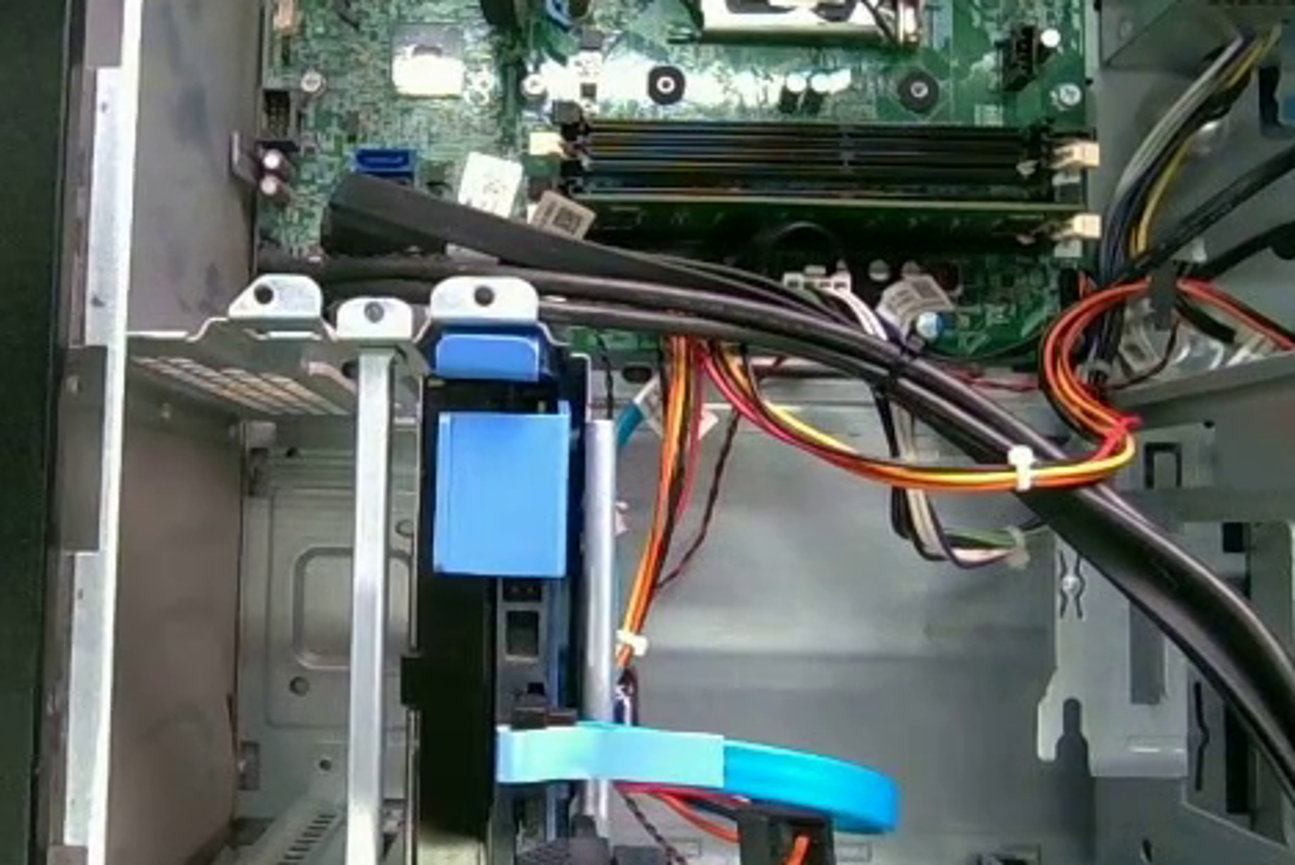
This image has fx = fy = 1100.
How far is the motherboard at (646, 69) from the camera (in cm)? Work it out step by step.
Physical span: about 24.4 cm
Edges: (266, 69), (1086, 69)
Apparent span = 1086 - 266 = 820 px
Depth = focal length * physical span / apparent span = 1100 * 24.4 / 820 = 32.7 cm
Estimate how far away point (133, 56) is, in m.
0.172
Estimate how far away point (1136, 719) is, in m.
0.268
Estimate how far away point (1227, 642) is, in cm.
21.0
